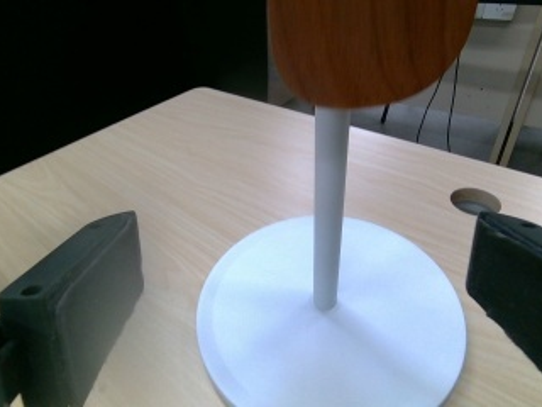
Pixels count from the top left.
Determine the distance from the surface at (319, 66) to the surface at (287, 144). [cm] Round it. Approx. 36 centimeters.
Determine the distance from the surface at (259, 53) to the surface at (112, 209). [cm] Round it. Approx. 149 centimeters.
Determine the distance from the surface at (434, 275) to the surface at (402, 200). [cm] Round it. Approx. 13 centimeters.
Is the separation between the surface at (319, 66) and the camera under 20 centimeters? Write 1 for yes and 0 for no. 1
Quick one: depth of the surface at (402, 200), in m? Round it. Approx. 0.41 meters.
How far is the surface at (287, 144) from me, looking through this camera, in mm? Approx. 508 millimeters.
